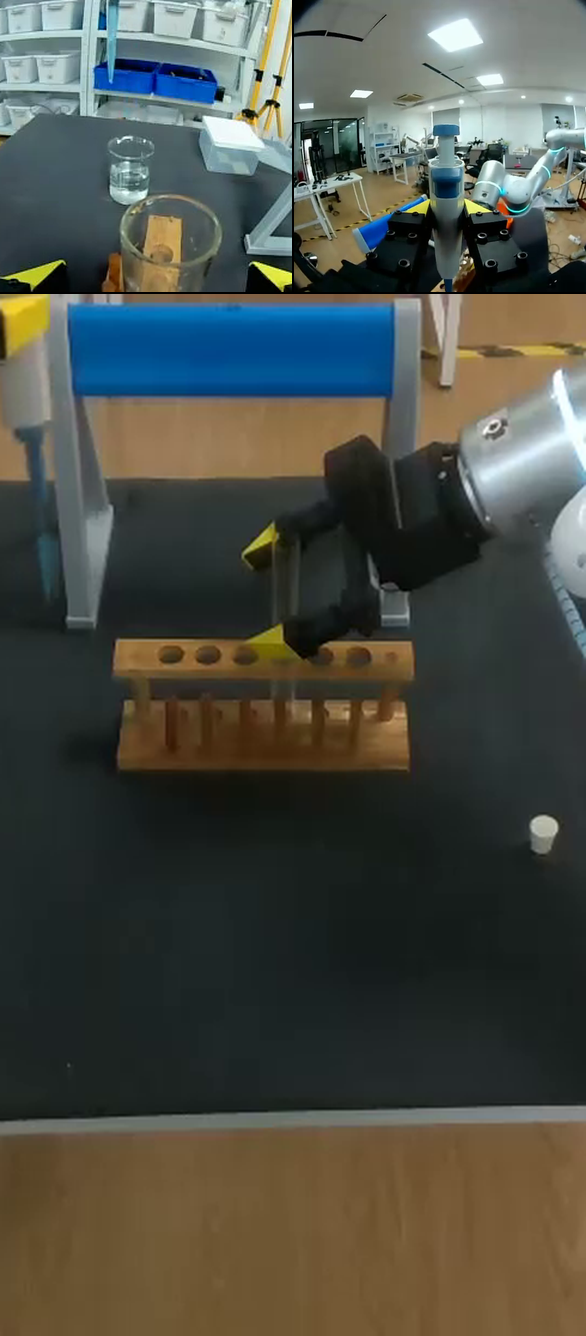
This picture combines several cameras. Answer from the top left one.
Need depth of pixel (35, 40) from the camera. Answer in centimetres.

The camera is 210.8 centimetres from pixel (35, 40).

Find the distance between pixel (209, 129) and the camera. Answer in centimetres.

48.0 centimetres, roughly.

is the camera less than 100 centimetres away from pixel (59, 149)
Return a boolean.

true

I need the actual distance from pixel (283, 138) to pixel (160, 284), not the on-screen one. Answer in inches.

Straight line: 104.3 inches.

